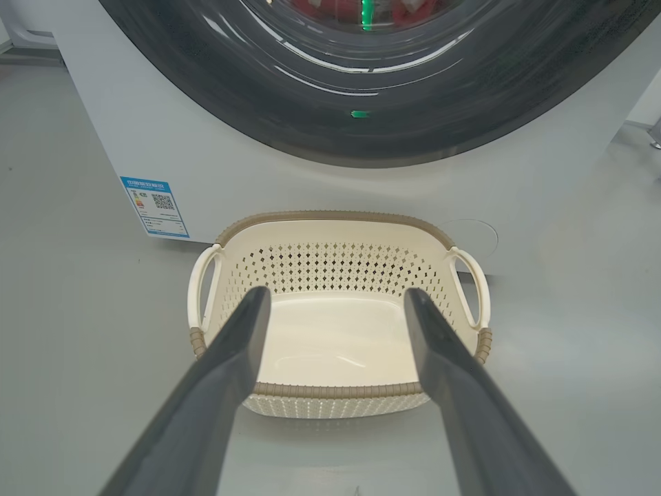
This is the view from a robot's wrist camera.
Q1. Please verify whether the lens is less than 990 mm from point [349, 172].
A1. Yes

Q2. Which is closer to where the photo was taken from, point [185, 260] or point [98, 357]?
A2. Point [98, 357] is closer to the camera.

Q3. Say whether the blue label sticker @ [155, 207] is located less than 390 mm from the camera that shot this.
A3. No

